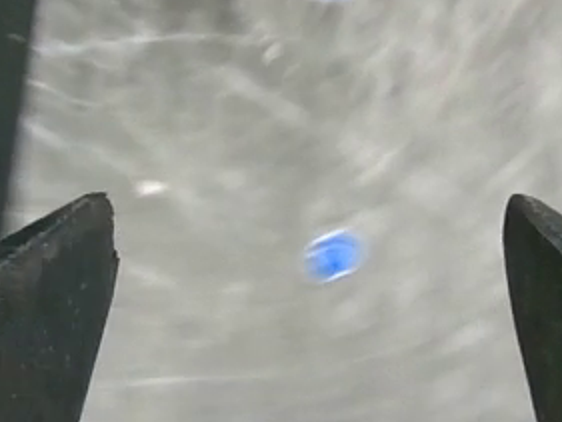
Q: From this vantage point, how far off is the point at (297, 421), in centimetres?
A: 51.4
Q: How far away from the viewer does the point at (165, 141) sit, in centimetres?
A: 46.2
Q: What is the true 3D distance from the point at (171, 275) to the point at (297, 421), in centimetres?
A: 12.6
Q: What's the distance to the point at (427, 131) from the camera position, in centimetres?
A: 49.5
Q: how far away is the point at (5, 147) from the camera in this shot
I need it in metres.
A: 0.448
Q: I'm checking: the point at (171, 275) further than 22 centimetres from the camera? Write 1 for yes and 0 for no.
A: 1
